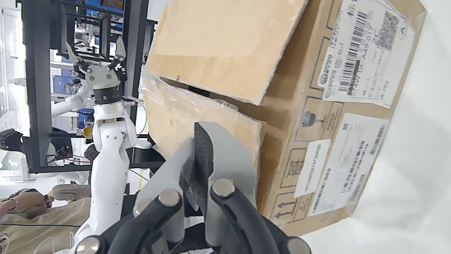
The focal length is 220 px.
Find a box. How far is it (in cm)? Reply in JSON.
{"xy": [314, 57], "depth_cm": 13.8}
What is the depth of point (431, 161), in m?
0.190
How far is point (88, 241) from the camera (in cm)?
6.8
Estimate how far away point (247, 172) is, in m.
0.099
